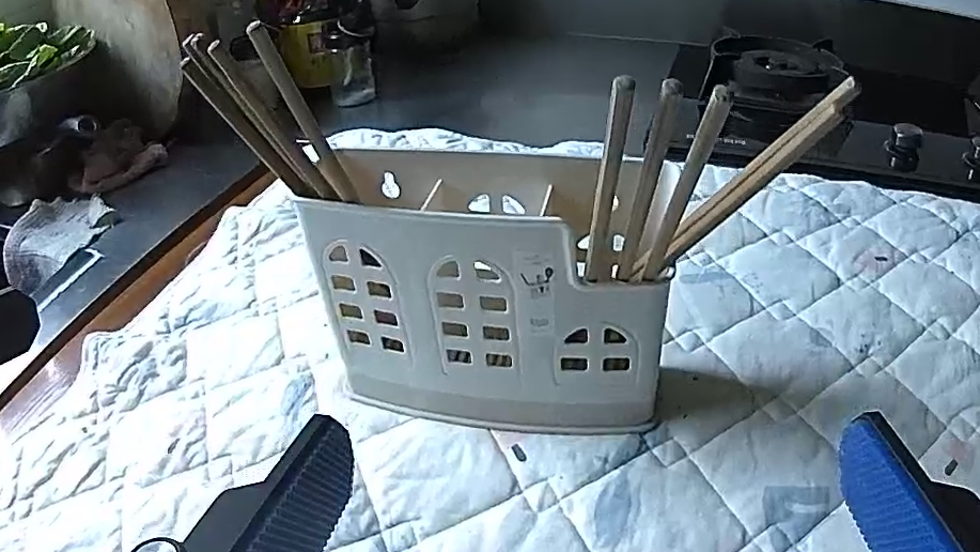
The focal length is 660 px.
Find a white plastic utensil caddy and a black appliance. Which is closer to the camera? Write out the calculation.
White plastic utensil caddy: at (460, 304), depth: about 32.6 cm
Black appliance: at (911, 149), depth: about 73.3 cm
Comparison: 32.6 < 73.3
Closer to the camera: white plastic utensil caddy
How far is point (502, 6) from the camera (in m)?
1.136
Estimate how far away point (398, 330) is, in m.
0.341
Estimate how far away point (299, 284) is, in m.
0.485
